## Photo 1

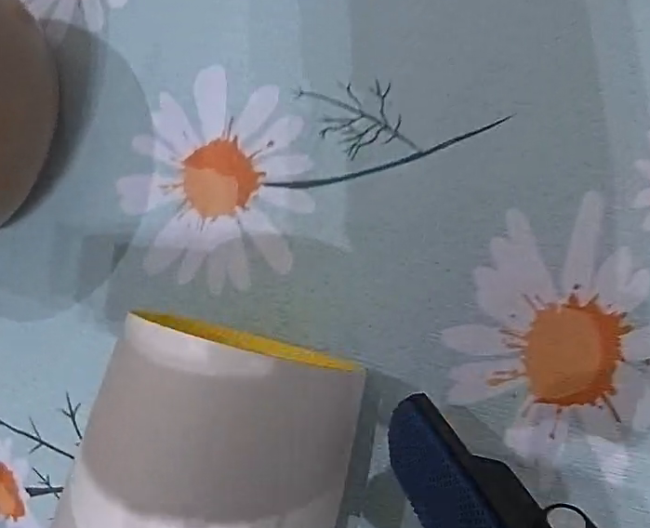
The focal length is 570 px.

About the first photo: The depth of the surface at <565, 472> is 13.0 centimeters.
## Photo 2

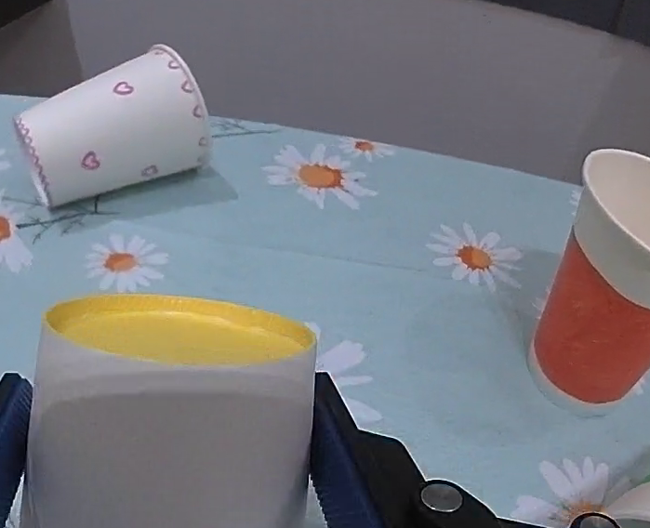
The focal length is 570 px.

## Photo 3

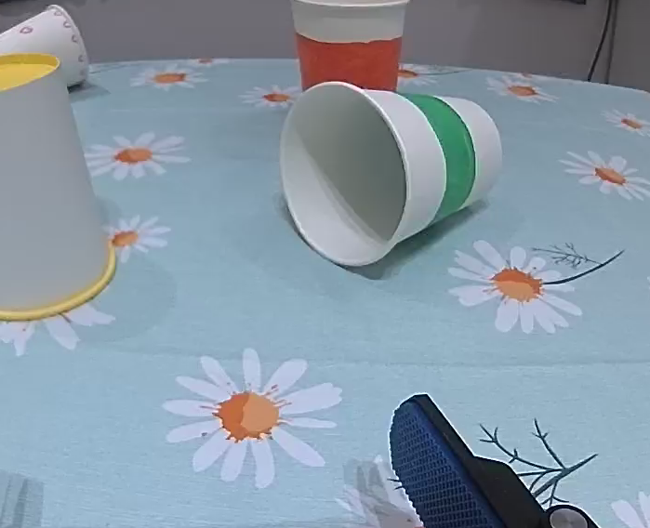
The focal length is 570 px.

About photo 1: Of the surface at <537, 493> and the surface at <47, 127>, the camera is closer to the surface at <537, 493>.
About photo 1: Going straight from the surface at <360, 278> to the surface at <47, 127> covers 10.1 centimeters.
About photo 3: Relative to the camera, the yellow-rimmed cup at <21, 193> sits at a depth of 18.2 centimeters.
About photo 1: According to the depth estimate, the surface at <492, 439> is 13.5 centimeters from the camera.
